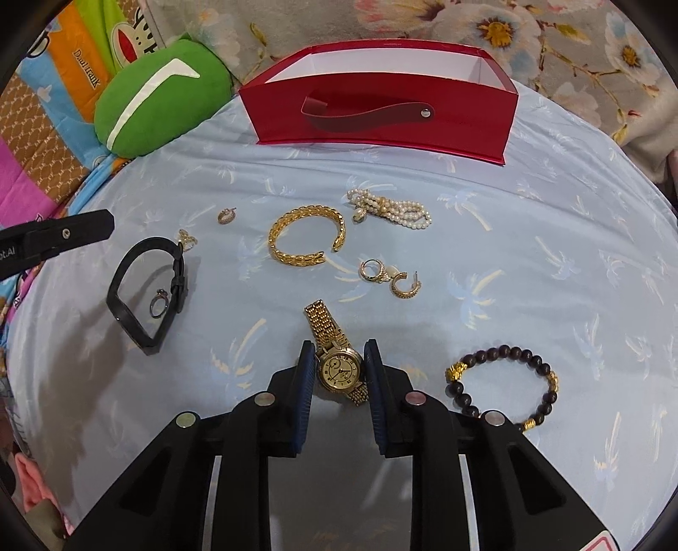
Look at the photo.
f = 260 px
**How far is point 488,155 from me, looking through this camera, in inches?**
Maybe 9.4 in.

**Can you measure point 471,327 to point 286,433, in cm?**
I'd say 12.4 cm.

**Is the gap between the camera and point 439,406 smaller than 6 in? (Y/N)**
Y

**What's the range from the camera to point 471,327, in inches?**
Close to 5.6 in.

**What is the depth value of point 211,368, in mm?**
Depth: 145 mm.

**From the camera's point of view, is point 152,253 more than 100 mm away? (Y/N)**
Y

